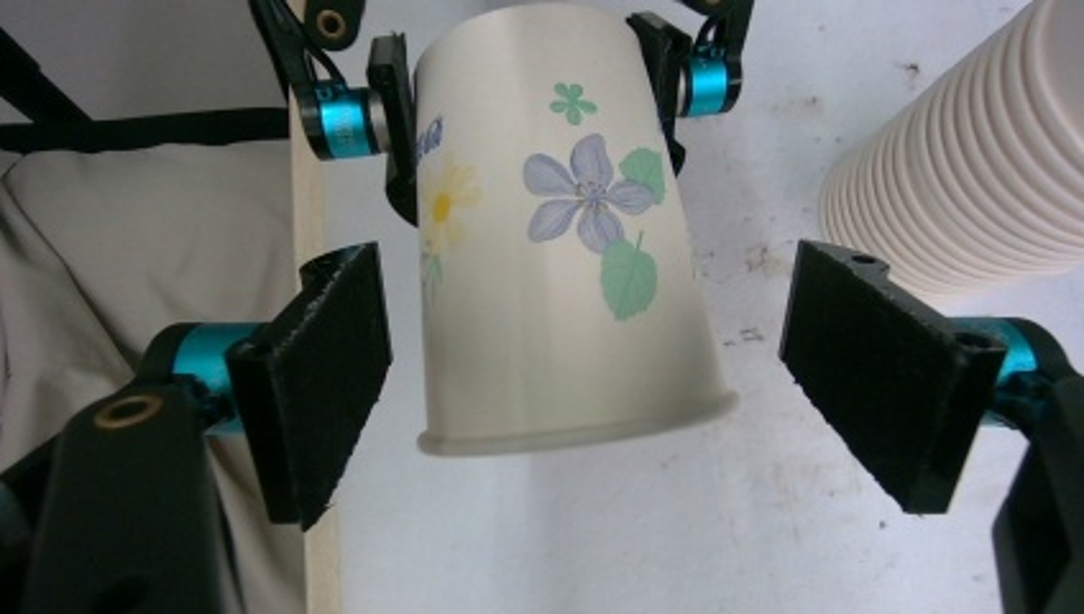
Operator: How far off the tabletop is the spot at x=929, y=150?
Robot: Around 6.2 cm
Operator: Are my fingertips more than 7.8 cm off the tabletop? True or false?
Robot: True
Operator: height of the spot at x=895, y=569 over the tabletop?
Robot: Around 0.0 cm
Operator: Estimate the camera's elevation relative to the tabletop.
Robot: Around 21.2 cm
